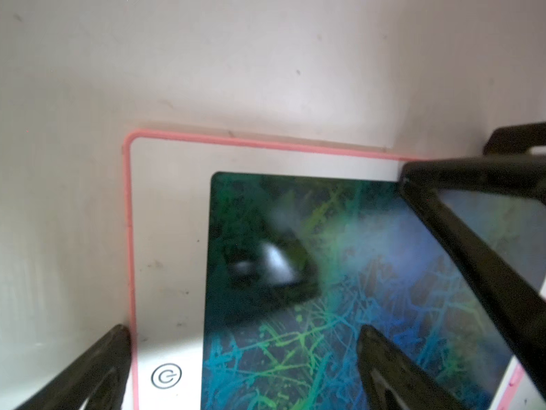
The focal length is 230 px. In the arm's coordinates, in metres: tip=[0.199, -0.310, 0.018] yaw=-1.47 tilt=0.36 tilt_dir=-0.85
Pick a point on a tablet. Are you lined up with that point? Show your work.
Tablet: pixel (165, 222)
Spot straight below the gripper: (240, 327)
Offset right in the picture ≈ -0.027 m
Offset up in the picture ≈ 0.048 m
Picture right, in the arm's axes = (cos(yaw), sin(yaw)) = (cos(-1.47), sin(-1.47)) = (0.101, -0.995)
Picture up, in the arm's axes = (-sin(yaw), cos(yaw)) = (0.995, 0.101)
Move = offset right × picture right + offset up × picture up = -0.027 × (0.101, -0.995) + 0.048 × (0.995, 0.101) = (0.045, 0.032) m
Target = tip + move = (0.199, -0.310) + (0.045, 0.032) = (0.244, -0.278) m
Distance to move = √(0.045² + 0.032²) = 0.055 m
Lined up (within 0.02 m)? 0.055 ≥ 0.02, so no
